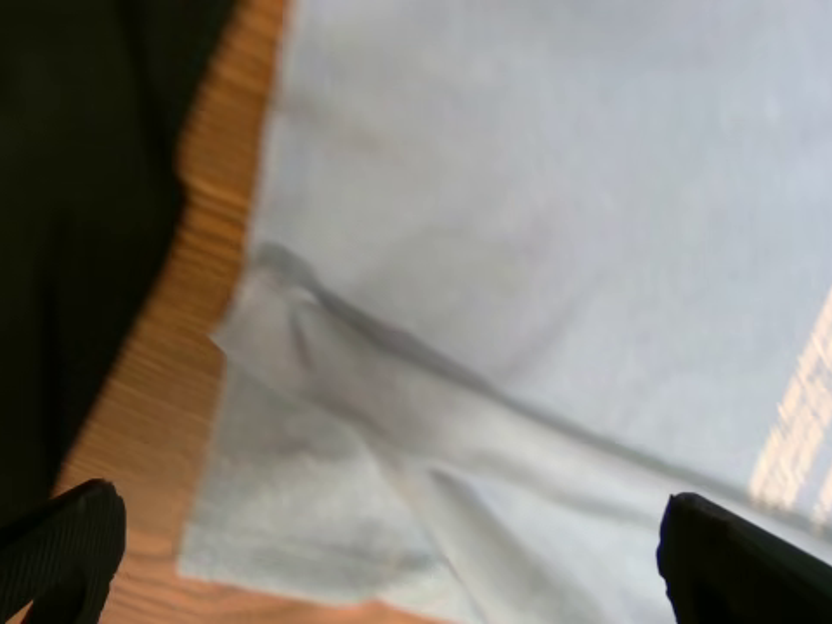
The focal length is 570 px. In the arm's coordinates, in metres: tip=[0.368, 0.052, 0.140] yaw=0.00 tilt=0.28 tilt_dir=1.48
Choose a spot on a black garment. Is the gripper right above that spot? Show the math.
Black garment: at (14, 103)
Spot straight below the gripper: (384, 331)
Offset right in the picture ≈ -0.135 m
Offset up in the picture ≈ 0.088 m
Picture right, in the arm's axes = (cos(yaw), sin(yaw)) = (cos(0.00), sin(0.00)) = (1.000, 0.000)
Picture up, in the arm's axes = (-sin(yaw), cos(yaw)) = (0.000, 1.000)
Move = offset right × picture right + offset up × picture up = -0.135 × (1.000, 0.000) + 0.088 × (0.000, 1.000) = (-0.135, 0.088) m
Target = tip + move = (0.368, 0.052) + (-0.135, 0.088) = (0.233, 0.140) m
Length of the move = √((-0.135)² + 0.088²) = 0.161 m
Lined up (within 0.02 m)? 0.161 ≥ 0.02, so no
